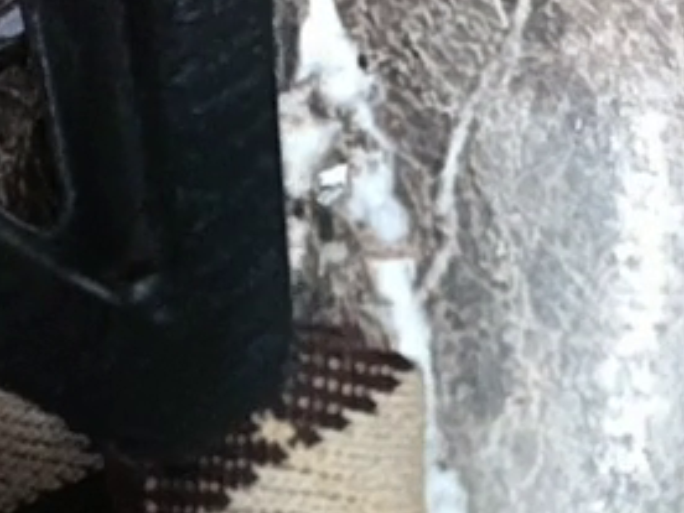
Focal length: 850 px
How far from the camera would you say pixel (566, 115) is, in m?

Roughly 0.113 meters.

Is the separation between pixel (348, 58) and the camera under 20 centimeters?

Yep

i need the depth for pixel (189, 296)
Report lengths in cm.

Looks like 6.4 centimeters.

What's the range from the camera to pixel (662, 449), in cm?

Estimated at 10.2 centimeters.

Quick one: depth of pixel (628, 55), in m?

Maybe 0.115 meters.

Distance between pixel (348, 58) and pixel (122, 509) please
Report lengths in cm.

Estimated: 6.7 centimeters.

